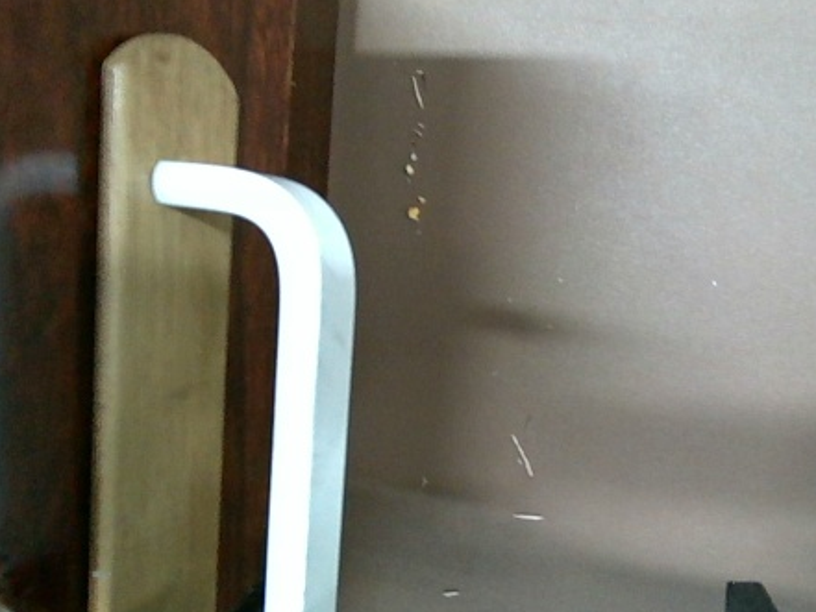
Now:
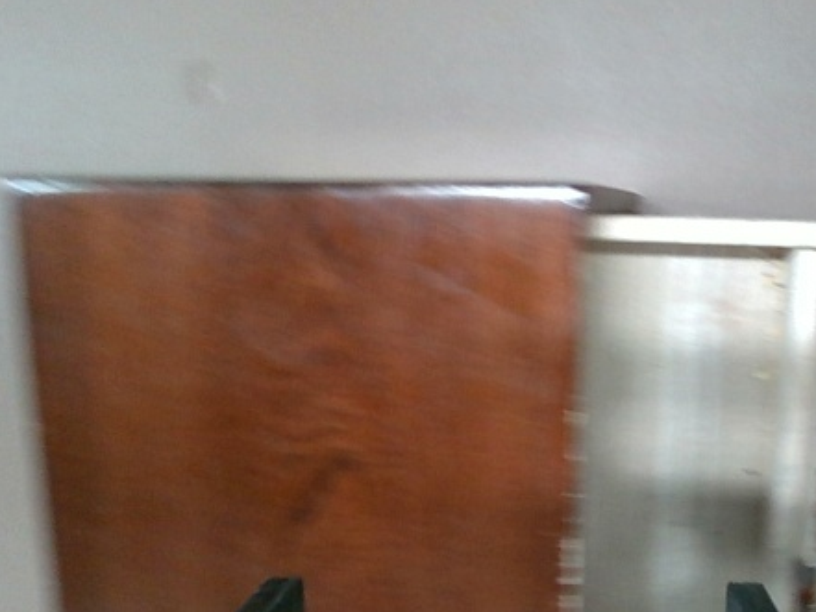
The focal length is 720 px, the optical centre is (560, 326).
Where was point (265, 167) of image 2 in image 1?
out of view
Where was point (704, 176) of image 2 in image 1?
out of view
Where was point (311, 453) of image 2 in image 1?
out of view
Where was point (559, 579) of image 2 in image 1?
out of view
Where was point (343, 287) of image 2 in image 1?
out of view
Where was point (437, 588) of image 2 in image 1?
out of view
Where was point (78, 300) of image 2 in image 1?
out of view
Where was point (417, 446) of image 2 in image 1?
out of view
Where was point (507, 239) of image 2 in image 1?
out of view
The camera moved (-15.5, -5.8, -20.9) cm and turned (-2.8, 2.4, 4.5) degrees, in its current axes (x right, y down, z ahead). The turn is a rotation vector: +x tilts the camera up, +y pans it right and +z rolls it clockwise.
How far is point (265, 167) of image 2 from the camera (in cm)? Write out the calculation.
In image 1: out of view, so can't triangulate
Depth by eye ≈ 51.5 cm
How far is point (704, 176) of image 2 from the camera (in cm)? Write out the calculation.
In image 1: out of view, so can't triangulate
Depth by eye ≈ 45.8 cm
